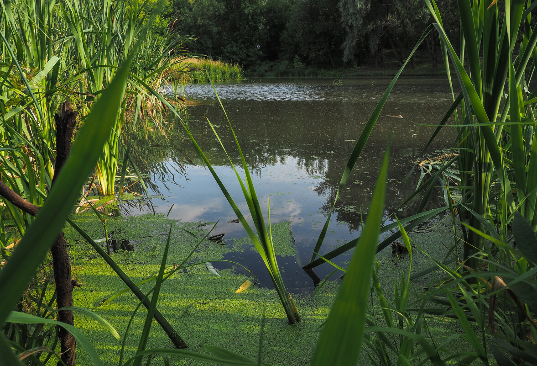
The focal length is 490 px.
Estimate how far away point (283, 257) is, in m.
2.510
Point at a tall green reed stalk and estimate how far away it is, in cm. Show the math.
Pixel: (258, 221)
Edges: (215, 90), (296, 322)
Size in pixels = √((296 − 215)² + (322 − 90)²) = 246 px
Actual size ≈ 95.0 cm
Distance from the camera = focal length × actual size / size in pixels = 490 × 95.0 / 246 = 189.2 cm
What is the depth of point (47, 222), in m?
0.968
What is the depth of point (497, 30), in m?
1.819
